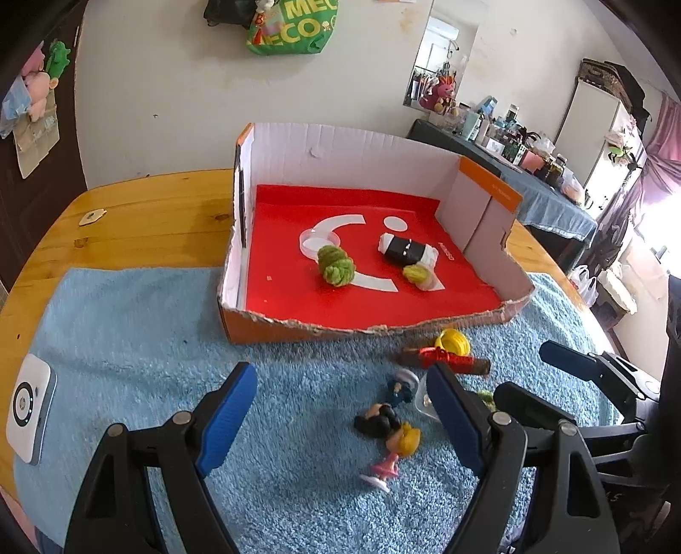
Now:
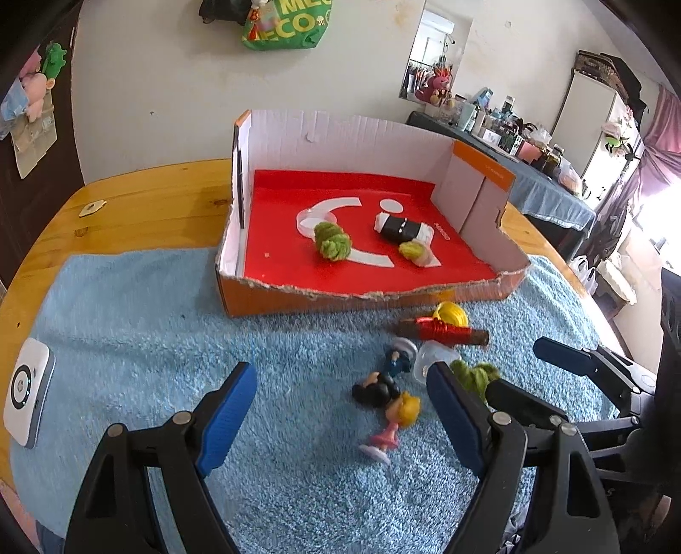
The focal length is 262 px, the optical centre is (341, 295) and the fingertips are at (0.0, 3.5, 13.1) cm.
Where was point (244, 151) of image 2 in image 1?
[246, 167]
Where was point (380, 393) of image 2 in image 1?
[382, 425]
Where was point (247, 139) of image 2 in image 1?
[249, 154]
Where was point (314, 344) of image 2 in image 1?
[317, 375]
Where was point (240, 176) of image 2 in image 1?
[242, 195]
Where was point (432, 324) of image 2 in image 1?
[434, 354]
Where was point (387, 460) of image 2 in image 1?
[386, 488]
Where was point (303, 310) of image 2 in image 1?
[306, 339]
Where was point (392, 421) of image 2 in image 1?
[393, 451]
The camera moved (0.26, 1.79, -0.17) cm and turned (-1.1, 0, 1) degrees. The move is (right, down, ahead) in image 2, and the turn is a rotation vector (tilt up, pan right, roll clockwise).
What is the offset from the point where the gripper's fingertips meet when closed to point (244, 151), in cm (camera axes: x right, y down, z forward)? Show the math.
Match in image 1: (246, 167)
Lens distortion: too large to triangulate
Estimated depth ≈ 22.4 cm
Right of the camera ≈ -9.9 cm
Down from the camera ≈ -14.7 cm
From the fingertips = (right, down, depth) − fingertips = (-9.9, -14.7, 22.4) − (0.0, 3.5, 13.1) = (-9.9, -18.2, 9.3) cm
Between the fingers? no
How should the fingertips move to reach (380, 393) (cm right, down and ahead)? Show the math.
Match in image 1: (382, 425)
Lens distortion: too large to triangulate
Estimated depth ≈ 14.9 cm
Right of the camera ≈ 2.4 cm
Down from the camera ≈ 5.9 cm
From the fingertips = (right, down, depth) − fingertips = (2.4, 5.9, 14.9) − (0.0, 3.5, 13.1) = (2.4, 2.4, 1.8) cm
Between the fingers? no
